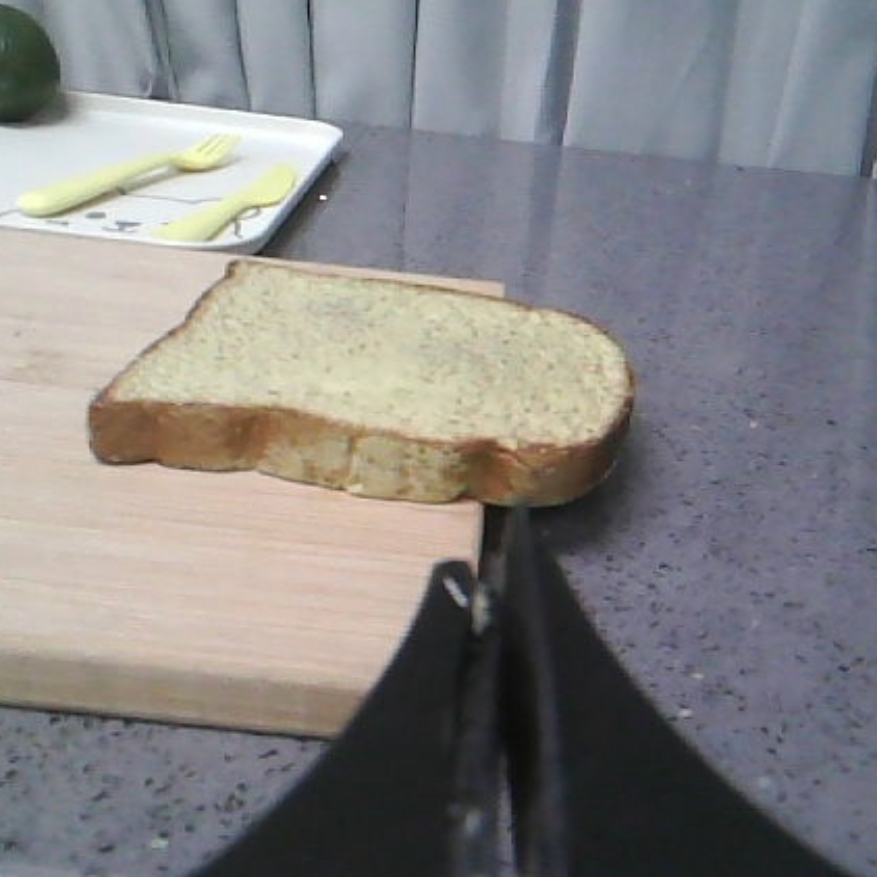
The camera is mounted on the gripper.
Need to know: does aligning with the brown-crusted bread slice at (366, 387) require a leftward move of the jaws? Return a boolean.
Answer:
True
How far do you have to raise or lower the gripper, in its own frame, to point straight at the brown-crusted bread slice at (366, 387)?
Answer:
Go 3.8cm down.
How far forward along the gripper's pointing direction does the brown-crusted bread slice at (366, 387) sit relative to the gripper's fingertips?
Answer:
Still 16.7cm.
